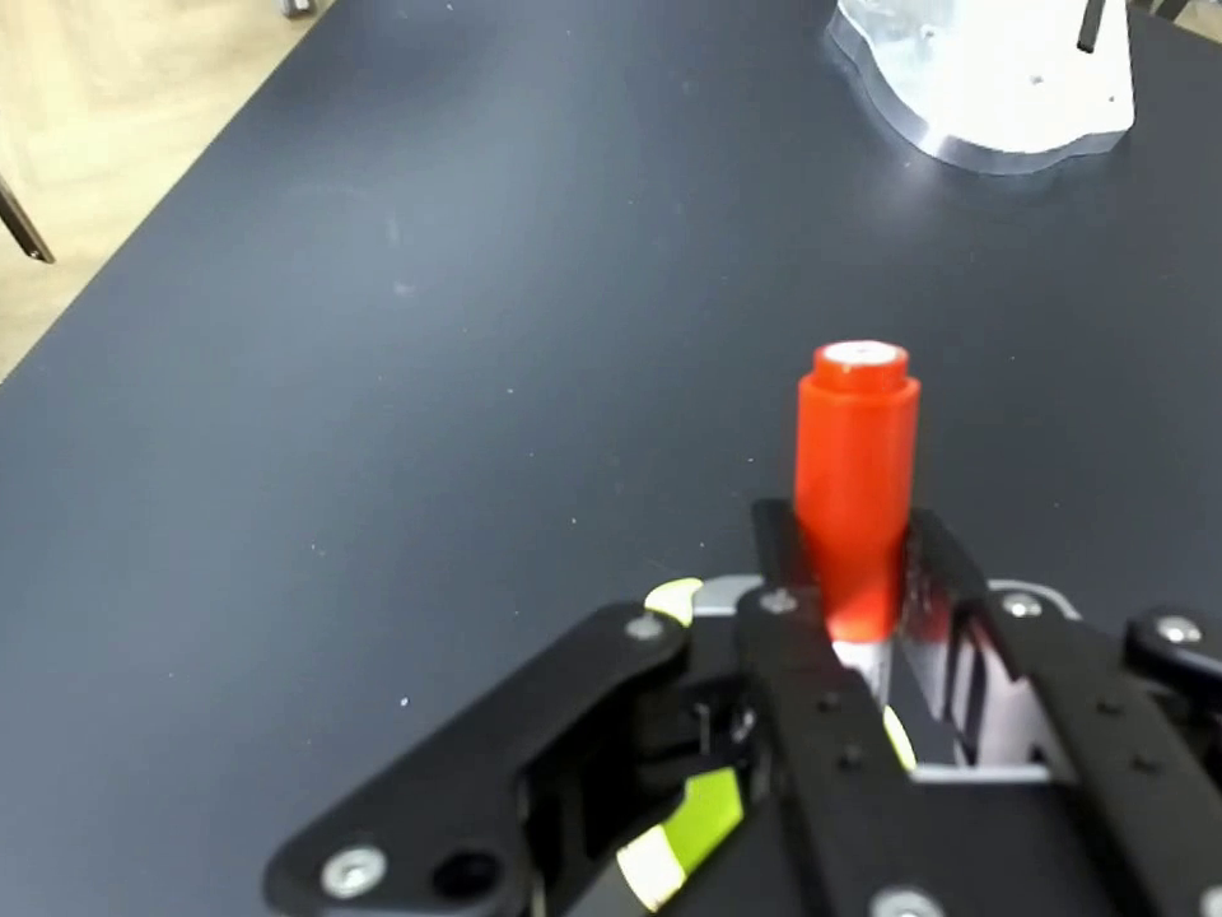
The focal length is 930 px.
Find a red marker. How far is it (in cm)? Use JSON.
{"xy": [857, 392], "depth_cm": 14.8}
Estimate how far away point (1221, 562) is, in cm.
45.5
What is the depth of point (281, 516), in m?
0.381
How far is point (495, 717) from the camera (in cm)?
10.3
